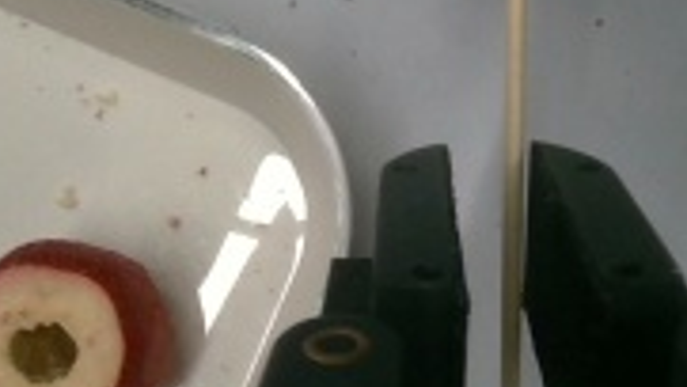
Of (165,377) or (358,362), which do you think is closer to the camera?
(358,362)

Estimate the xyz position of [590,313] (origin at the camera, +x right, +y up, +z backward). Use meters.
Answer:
(0.022, -0.011, -0.072)

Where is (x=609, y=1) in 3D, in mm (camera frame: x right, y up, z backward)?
(47, 34, -141)

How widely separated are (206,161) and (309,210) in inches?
0.78

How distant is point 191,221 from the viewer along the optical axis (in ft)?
0.47

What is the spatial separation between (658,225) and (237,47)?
0.248 feet

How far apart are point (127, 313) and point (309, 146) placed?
3.7 cm

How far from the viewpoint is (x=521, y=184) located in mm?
91

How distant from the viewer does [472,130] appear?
0.14m

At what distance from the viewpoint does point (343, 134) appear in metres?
0.14

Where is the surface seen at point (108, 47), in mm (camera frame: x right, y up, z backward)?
(-41, 25, -146)

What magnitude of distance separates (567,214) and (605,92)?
6.6cm

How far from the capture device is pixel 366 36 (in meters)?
0.14

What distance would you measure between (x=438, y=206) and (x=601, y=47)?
7.1 centimetres

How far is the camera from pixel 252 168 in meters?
0.14

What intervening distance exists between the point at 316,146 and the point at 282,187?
0.02 meters

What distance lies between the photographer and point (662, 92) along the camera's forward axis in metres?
0.14

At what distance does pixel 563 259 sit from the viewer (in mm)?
81

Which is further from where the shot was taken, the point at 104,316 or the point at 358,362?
the point at 104,316

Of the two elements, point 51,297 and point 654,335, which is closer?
point 654,335

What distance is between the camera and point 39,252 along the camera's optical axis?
0.412ft
